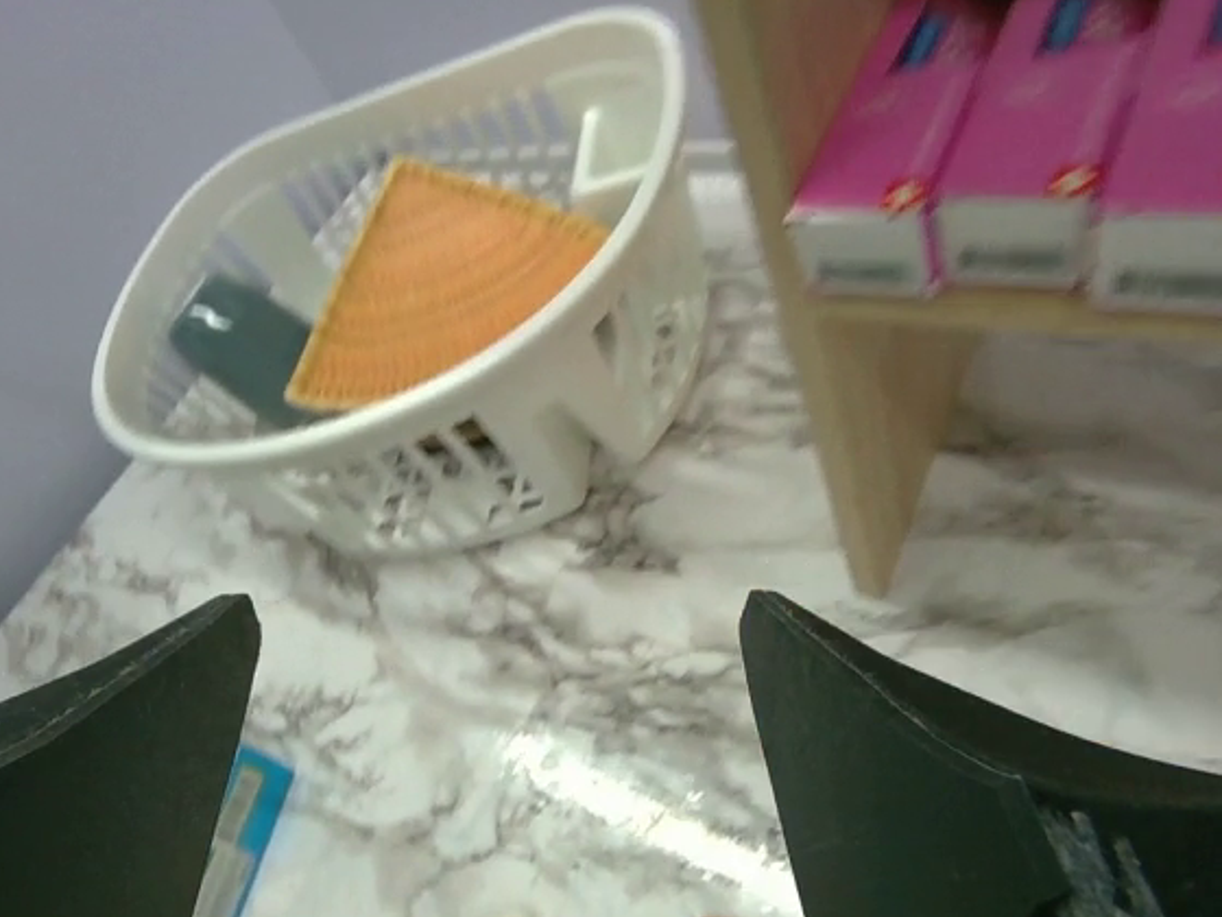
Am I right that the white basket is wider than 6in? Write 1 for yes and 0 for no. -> 1
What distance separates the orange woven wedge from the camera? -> 23.7in.
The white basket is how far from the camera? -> Its depth is about 23.4in.
